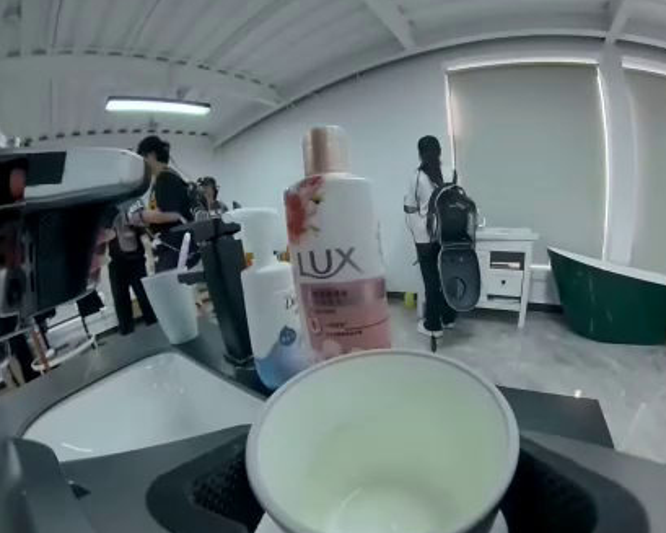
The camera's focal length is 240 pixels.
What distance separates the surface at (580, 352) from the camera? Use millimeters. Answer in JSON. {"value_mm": 1253}
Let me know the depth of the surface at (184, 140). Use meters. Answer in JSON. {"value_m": 4.496}
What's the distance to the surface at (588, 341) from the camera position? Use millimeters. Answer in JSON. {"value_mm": 1346}
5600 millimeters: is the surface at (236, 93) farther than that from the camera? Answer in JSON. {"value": false}
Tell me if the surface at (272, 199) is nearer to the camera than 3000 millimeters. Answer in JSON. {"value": false}
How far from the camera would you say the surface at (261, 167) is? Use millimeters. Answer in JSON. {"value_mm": 4293}
